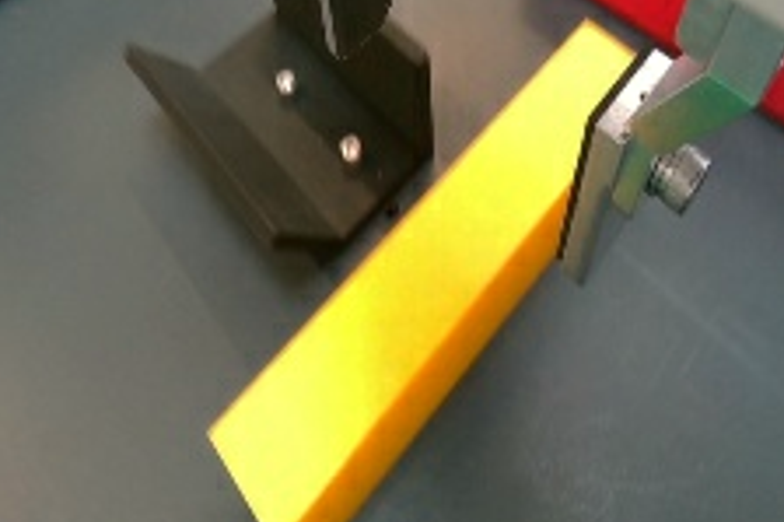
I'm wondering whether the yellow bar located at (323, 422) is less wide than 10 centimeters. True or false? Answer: True
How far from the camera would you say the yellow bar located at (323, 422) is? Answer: ~0.173 meters
